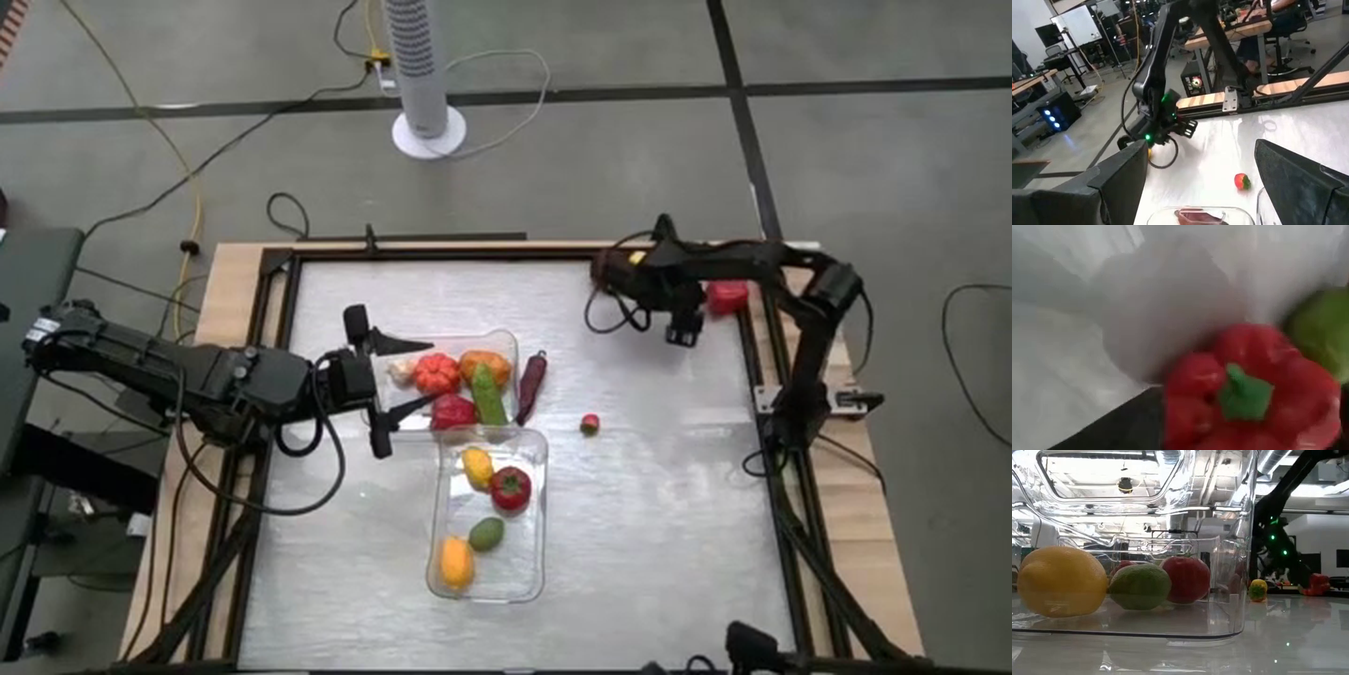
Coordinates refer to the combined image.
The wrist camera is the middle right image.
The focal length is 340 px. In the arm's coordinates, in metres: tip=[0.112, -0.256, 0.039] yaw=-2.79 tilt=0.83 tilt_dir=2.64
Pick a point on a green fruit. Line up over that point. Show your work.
Green fruit: at (1340, 331)
Spot straight below the gripper: (1178, 314)
Offset right in the image ≈ 0.068 m
Offset up in the image ≈ -0.027 m
Image right, in the arm's axes = (cos(yaw), sin(yaw)) = (cos(-2.79), sin(-2.79)) = (-0.939, -0.344)
Image up, in the arm's axes = (-sin(yaw), cos(yaw)) = (0.344, -0.939)
Move = offset right * image right + offset up * image up = 0.068 * (-0.939, -0.344) + (-0.027) * (0.344, -0.939) = (-0.073, 0.002) m
New position = tip + move = (0.112, -0.256) + (-0.073, 0.002) = (0.039, -0.254) m
Distance to move = sqrt((-0.073)^2 + 0.002^2) = 0.073 m
Already lined up (within 0.02 m)? 0.073 >= 0.02, so no
